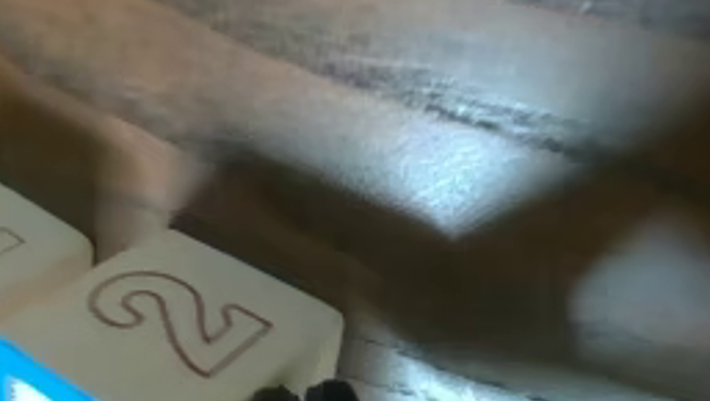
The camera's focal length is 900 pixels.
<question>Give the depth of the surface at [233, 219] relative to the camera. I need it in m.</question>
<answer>approximately 0.114 metres</answer>
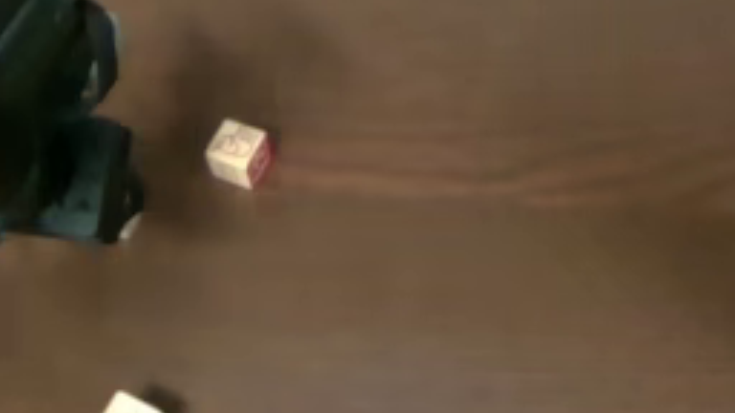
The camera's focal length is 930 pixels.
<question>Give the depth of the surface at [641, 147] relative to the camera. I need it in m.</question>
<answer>approximately 0.617 metres</answer>
